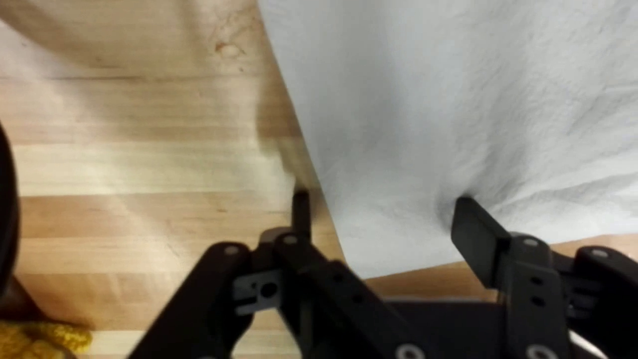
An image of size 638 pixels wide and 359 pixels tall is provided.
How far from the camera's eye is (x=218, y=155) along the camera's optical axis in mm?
153

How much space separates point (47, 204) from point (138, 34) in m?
0.10

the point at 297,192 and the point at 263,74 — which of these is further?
the point at 297,192

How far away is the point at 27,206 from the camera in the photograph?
0.17m

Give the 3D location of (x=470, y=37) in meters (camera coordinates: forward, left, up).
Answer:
(0.123, -0.051, 0.048)

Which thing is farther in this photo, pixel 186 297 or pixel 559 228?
pixel 559 228

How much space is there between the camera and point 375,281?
196 millimetres

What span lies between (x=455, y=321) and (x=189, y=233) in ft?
0.43

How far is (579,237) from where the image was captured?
17.2cm

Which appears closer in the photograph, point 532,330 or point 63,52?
point 532,330

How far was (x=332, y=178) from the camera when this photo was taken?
0.16 m

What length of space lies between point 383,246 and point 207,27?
122 millimetres

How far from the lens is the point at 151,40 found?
5.00 inches

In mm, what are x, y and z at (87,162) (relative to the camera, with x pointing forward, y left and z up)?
(156, 99, 7)

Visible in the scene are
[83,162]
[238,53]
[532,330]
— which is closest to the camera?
[532,330]

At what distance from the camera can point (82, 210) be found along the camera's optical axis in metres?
0.17

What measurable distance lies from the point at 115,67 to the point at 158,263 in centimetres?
10.4

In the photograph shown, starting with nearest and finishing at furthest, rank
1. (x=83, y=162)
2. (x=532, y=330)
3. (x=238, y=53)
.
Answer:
(x=532, y=330), (x=238, y=53), (x=83, y=162)

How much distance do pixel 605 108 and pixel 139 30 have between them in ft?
0.56

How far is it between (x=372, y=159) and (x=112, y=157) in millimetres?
109

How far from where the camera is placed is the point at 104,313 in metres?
0.22

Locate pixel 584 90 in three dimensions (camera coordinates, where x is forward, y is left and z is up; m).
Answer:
(0.132, -0.095, 0.032)

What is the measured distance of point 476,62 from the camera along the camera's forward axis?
0.418ft
